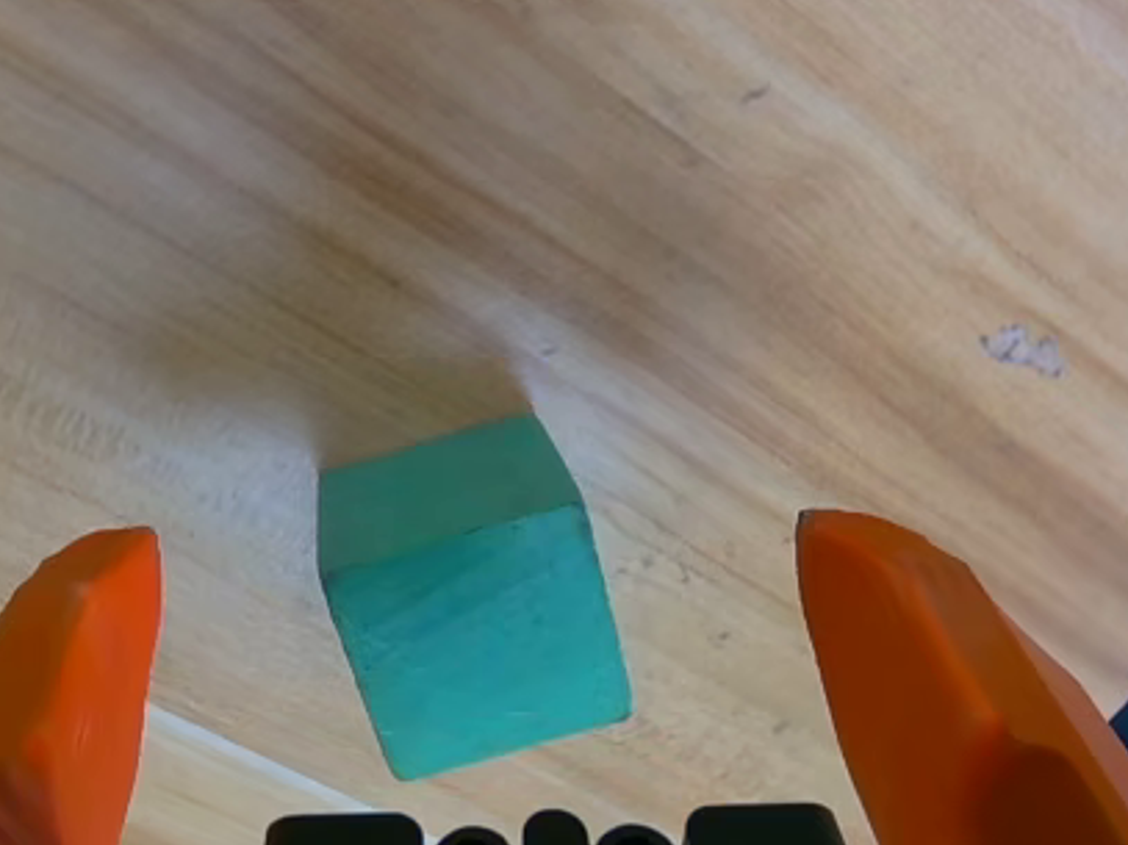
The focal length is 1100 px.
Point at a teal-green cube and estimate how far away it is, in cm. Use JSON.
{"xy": [455, 544], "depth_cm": 16.0}
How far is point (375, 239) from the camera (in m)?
0.182
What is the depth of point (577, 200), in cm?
18.2
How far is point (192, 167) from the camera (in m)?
0.175
